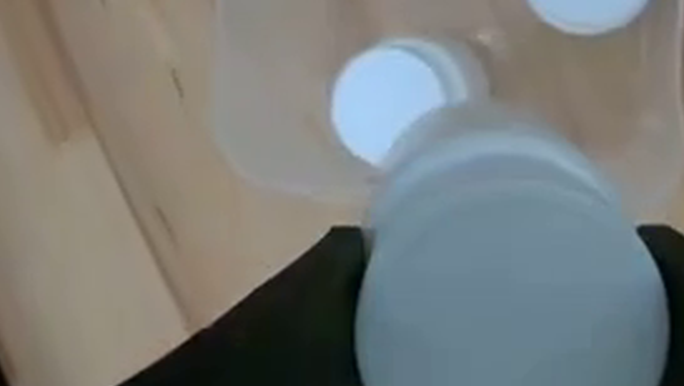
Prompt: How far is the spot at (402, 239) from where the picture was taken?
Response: 0.090 m

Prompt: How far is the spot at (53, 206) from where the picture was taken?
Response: 0.372 m

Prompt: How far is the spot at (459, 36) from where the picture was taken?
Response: 0.301 m

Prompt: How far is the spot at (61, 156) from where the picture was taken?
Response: 0.366 m

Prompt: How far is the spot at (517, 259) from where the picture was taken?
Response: 0.088 m

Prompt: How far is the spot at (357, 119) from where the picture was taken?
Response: 0.242 m

